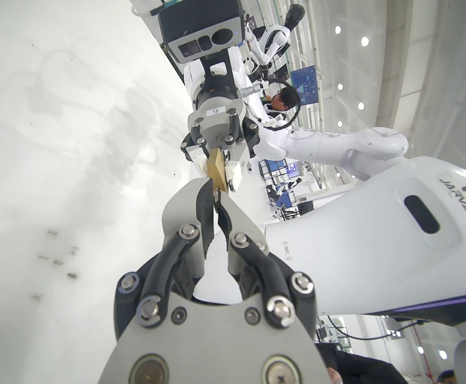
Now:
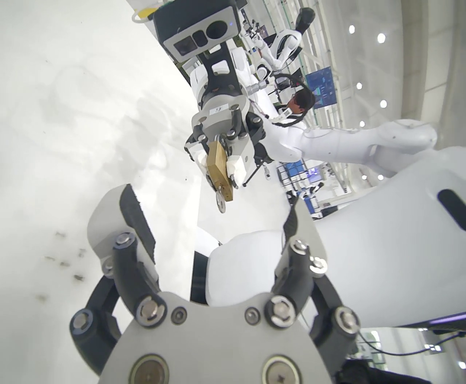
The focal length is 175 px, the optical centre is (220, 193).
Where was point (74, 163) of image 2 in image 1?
[62, 157]
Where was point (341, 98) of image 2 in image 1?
[323, 98]
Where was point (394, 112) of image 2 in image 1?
[371, 114]
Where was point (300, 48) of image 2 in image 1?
[287, 44]
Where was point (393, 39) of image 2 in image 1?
[375, 43]
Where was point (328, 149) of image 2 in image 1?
[310, 150]
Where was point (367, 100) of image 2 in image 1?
[346, 101]
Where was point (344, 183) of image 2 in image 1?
[320, 179]
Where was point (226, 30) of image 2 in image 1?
[231, 38]
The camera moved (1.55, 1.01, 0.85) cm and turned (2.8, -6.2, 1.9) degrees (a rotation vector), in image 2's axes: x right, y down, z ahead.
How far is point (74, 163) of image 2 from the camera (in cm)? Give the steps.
Same point in image 1: (62, 157)
Lens distortion: too large to triangulate
Estimated depth ≈ 19.6 cm
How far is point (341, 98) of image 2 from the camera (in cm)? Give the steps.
Same point in image 1: (323, 98)
Lens distortion: too large to triangulate
Estimated depth ≈ 495.7 cm
